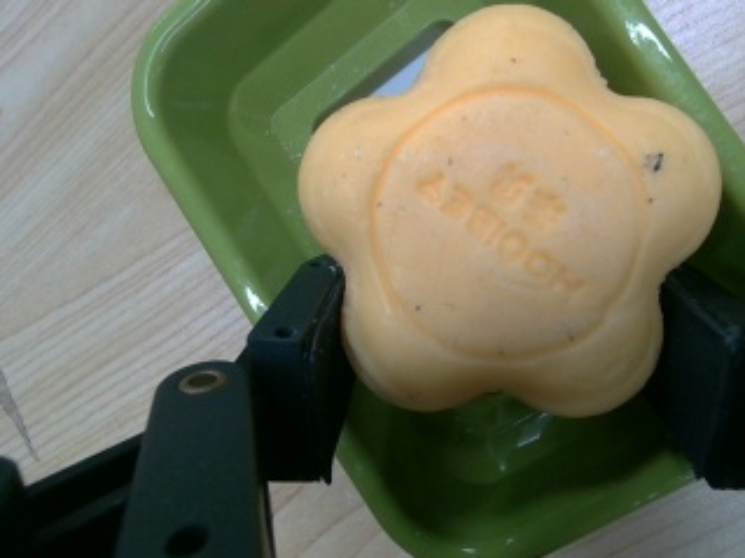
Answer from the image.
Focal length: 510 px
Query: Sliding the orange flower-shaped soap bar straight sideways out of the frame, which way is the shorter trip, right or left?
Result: right
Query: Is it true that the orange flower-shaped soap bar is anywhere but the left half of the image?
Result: yes
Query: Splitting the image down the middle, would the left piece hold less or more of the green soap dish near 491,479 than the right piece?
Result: less
